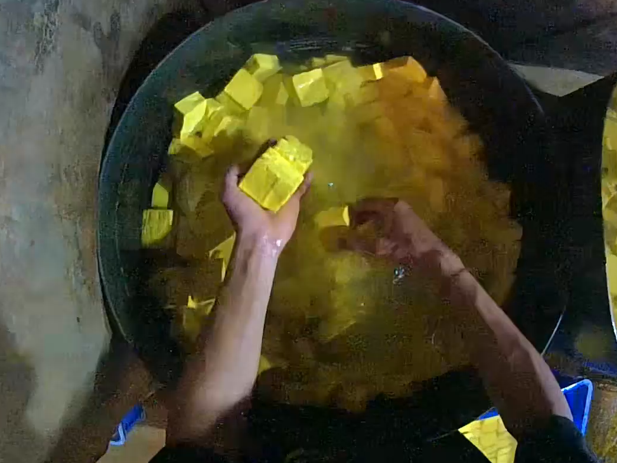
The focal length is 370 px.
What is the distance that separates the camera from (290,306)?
51.5 cm

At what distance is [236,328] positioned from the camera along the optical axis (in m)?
0.361

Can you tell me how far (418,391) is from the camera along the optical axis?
46.6 centimetres

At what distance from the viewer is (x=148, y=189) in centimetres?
46.3

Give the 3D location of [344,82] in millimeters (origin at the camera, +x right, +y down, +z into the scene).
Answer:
(51, -226, 520)

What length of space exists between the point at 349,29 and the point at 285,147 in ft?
0.715

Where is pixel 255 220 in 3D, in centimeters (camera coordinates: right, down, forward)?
(-6.0, -1.3, 40.9)

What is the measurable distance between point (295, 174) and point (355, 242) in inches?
4.28

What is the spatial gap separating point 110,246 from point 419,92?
0.481m

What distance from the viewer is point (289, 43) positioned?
1.562 feet

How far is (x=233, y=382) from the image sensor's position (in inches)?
12.83

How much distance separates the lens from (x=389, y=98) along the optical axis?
52.2 cm

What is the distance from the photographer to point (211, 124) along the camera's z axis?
0.485m

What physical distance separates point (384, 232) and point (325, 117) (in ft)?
0.722

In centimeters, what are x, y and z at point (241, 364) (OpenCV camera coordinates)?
(-6.9, 13.1, 34.2)

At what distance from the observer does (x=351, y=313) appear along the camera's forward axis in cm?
50.5
